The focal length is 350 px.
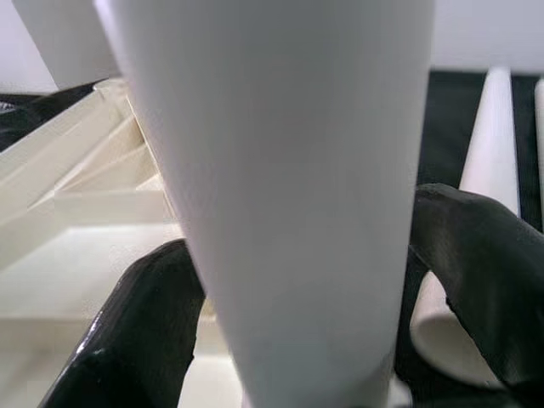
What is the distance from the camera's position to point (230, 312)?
2.45 inches

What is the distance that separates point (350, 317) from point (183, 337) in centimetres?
3.5

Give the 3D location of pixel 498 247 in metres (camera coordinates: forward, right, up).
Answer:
(0.062, 0.041, -0.009)

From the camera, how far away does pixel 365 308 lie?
0.063 meters

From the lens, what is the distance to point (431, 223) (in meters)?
0.077

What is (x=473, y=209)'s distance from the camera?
0.228ft

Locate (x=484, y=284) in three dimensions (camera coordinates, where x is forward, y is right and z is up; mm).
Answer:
(63, 39, -16)

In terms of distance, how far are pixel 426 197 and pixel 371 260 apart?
0.099 ft

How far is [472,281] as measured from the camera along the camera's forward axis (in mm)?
66

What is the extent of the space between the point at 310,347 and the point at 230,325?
0.015m

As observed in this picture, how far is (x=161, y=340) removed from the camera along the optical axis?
0.066m

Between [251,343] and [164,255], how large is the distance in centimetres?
2.7

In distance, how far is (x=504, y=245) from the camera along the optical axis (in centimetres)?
6.2

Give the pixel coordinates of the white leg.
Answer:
(280, 171)

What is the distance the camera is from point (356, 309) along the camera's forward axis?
0.203 feet
